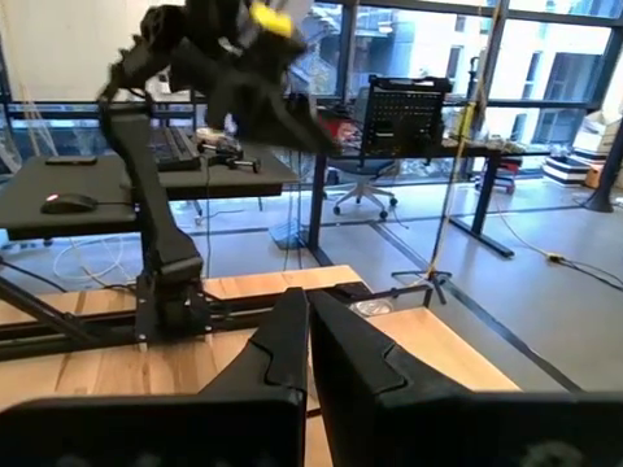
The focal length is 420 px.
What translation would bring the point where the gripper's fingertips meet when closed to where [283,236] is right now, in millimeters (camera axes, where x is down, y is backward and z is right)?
(5, -2943, -210)

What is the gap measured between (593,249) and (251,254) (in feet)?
8.291

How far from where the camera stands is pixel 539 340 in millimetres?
2215

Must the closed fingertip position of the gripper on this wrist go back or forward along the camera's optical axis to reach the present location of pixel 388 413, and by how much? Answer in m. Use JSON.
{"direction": "back", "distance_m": 0.054}

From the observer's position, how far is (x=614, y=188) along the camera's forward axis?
4374mm

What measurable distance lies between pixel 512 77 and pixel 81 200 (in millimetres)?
4264

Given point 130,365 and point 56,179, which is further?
point 56,179

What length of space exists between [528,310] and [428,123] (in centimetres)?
120.1

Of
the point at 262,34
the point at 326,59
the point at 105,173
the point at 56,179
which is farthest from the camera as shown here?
the point at 326,59

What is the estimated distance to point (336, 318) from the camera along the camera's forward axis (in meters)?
0.087

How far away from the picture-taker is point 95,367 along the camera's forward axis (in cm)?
61.6

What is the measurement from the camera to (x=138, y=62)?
547mm

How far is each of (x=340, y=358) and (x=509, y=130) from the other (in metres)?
4.826

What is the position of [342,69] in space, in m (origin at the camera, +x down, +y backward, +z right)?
(-1.379, -3.562, 0.248)

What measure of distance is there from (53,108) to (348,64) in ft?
7.612

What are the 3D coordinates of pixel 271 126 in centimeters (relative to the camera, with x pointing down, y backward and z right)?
(-10.0, -39.3, -3.8)

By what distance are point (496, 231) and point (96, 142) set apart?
3215 mm

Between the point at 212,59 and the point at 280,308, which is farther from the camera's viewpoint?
the point at 212,59

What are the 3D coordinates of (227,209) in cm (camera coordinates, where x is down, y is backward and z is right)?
(-20.0, -347.1, -70.3)

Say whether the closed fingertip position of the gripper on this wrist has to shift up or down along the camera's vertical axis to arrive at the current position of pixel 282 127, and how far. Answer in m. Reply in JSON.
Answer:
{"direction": "up", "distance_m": 0.117}

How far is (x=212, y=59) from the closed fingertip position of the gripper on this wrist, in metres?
0.406

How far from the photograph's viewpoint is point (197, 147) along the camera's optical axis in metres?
1.229

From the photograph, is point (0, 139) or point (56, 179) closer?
point (56, 179)

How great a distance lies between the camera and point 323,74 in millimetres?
3597

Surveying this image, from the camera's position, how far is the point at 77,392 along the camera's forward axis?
568mm

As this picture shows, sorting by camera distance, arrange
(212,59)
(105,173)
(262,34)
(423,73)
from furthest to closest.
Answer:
(423,73)
(105,173)
(212,59)
(262,34)

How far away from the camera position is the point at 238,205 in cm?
358.1
